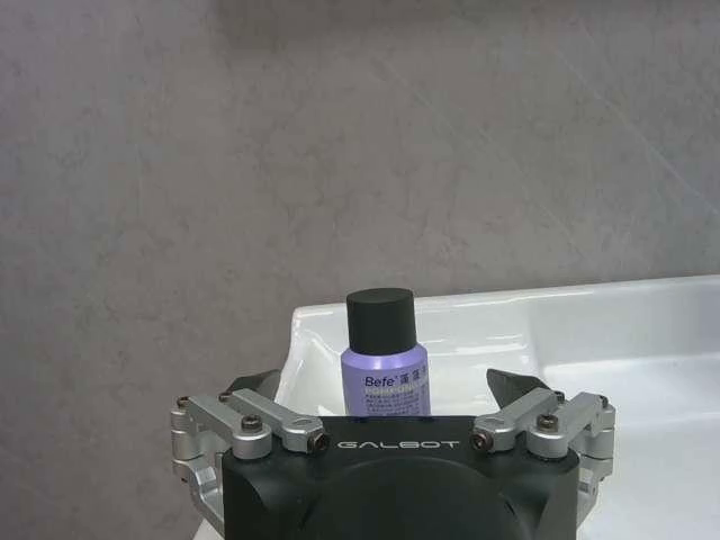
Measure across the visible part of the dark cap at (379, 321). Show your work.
Physical size ≈ 3.2 cm
Edges: (348, 323), (414, 319)
Size in pixels = √((414 - 348)² + (323 - 319)²) = 66 px
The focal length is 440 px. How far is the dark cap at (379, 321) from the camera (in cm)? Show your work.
Distance from the camera = focal length × physical size / size in pixels = 440 × 3.2 / 66 = 21.3 cm
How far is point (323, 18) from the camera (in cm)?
39.1
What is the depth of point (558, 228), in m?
0.42
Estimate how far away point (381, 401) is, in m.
0.21
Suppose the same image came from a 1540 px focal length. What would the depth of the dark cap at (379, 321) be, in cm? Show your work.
Distance from the camera = focal length × physical size / size in pixels = 1540 × 3.2 / 66 = 74.7 cm
